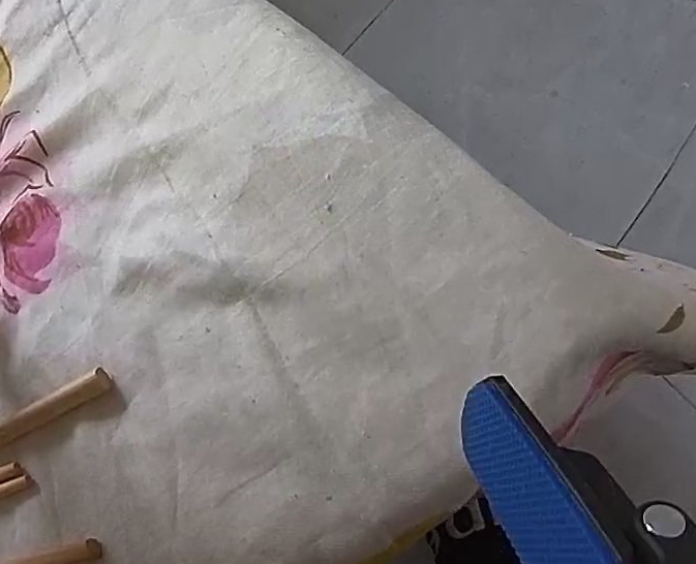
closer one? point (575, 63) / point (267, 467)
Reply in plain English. The closer one is point (267, 467).
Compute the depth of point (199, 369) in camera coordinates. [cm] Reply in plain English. I'd say 18.7 centimetres.
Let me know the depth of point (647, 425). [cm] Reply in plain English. Around 44.1 centimetres.
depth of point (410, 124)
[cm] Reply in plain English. Approximately 19.3 centimetres.
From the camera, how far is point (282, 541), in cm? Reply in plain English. I'd say 16.9 centimetres.
